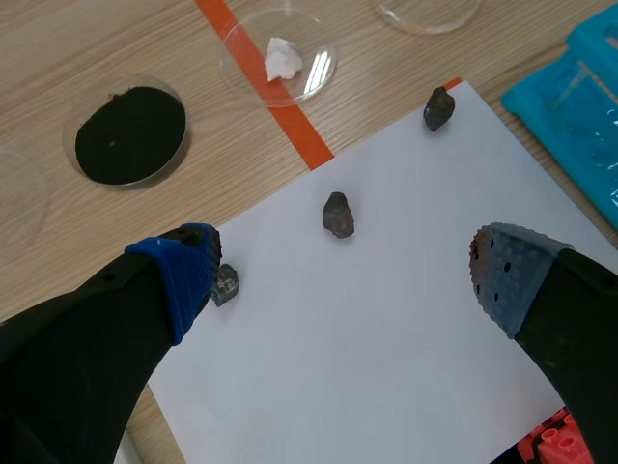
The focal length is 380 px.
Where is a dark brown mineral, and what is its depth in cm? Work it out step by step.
Location: (440, 105)
Endpoints: (429, 128), (447, 93)
Span in pixels = sqrt((447 - 429)**2 + (128 - 93)**2) = 39 px
Actual span ~ 2.5 cm
Depth = focal length * actual span / span in pixels = 380 * 2.5 / 39 = 24.4 cm
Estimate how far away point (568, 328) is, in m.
0.083
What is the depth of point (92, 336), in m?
0.072
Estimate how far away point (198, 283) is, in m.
0.110
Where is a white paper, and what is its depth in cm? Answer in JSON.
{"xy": [357, 352], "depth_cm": 23.4}
